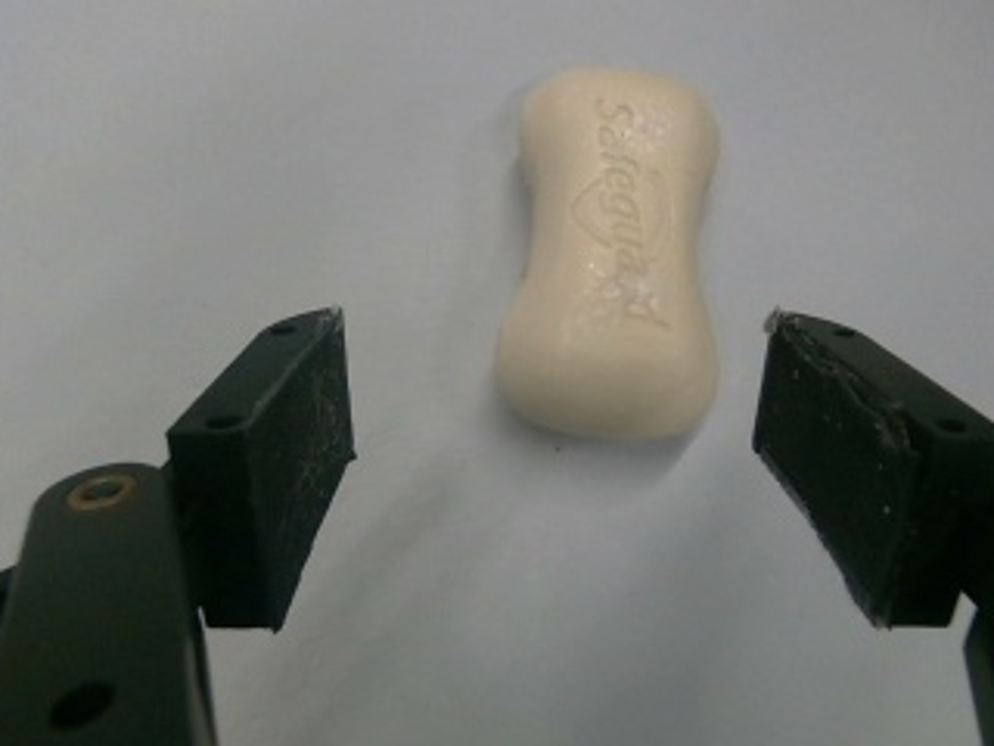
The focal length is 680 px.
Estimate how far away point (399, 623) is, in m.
0.152
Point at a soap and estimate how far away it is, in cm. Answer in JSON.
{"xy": [616, 262], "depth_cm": 14.9}
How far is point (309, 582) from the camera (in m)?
0.153
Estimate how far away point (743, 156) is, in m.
0.196
